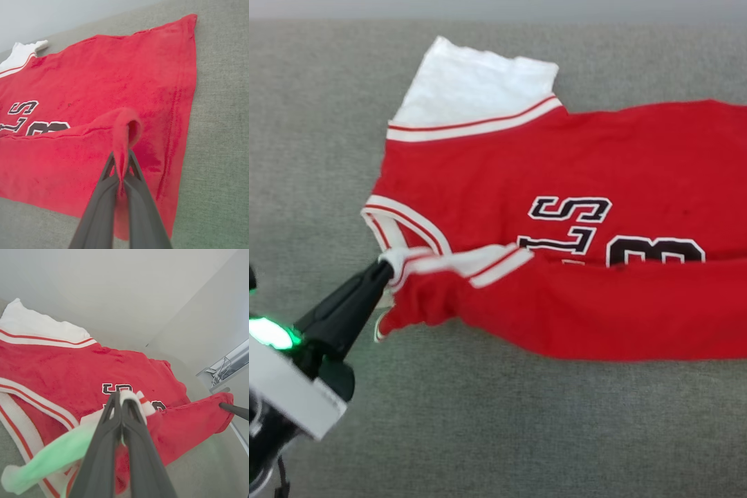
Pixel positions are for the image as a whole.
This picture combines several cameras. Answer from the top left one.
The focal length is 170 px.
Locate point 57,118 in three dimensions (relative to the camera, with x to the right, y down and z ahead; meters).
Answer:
(-0.090, -0.008, 0.225)

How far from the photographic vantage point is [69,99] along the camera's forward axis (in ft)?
0.77

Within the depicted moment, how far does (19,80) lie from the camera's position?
315 millimetres

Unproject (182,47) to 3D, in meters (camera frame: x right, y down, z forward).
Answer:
(0.069, -0.092, 0.205)

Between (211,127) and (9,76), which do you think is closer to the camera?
(211,127)

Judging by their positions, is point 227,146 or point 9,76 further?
point 9,76

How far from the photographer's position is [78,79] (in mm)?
248

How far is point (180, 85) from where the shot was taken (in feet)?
0.61

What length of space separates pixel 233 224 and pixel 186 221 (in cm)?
3.4

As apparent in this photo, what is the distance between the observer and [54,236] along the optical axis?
0.18 m

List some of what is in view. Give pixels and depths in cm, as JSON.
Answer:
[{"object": "garment", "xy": [120, 76], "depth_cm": 21.8}]

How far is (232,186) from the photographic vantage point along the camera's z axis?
0.14 meters

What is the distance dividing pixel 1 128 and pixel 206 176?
0.30 meters

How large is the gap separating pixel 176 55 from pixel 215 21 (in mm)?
72

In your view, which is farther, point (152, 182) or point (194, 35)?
point (194, 35)

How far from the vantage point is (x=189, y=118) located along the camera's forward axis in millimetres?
171

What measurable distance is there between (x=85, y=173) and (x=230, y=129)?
0.14 m

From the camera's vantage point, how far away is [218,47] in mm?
194
